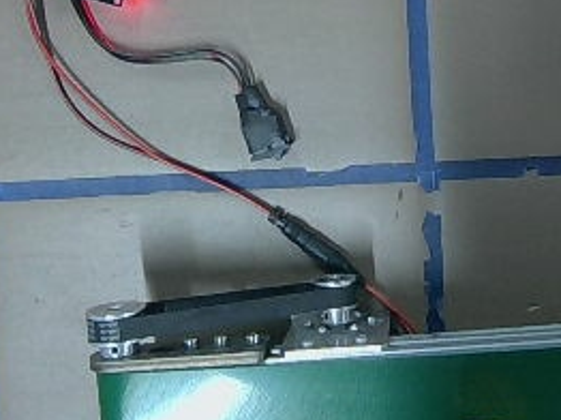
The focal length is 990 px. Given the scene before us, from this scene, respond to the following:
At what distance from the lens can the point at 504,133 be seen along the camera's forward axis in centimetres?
49.8

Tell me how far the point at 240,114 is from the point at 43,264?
13.2 centimetres

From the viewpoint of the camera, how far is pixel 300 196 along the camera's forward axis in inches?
20.28

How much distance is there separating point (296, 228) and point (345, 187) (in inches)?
1.29

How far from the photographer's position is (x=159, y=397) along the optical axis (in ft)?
1.522

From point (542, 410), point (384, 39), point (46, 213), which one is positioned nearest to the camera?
point (542, 410)

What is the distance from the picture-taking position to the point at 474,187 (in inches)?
19.86

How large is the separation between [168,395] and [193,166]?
12.0 centimetres

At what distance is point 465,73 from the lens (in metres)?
0.495

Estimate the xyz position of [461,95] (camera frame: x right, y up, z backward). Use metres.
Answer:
(0.092, 0.058, -0.497)

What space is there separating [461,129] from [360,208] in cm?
6.6

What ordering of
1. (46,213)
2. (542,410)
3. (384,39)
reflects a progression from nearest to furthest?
(542,410), (384,39), (46,213)

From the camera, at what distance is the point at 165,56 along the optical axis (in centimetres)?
51.0

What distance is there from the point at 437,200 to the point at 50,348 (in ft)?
0.716

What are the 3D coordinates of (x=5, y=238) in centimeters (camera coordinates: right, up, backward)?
(-14.3, -1.4, -53.6)

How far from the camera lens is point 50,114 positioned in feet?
1.714

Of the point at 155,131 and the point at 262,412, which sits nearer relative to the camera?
the point at 262,412

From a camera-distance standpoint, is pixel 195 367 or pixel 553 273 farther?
pixel 553 273

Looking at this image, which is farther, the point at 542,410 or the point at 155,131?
the point at 155,131

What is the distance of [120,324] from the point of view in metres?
0.462

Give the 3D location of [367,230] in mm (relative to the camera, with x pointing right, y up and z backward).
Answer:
(45, -10, -514)

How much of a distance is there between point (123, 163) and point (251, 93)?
7.8 centimetres

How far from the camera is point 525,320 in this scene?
0.513 m
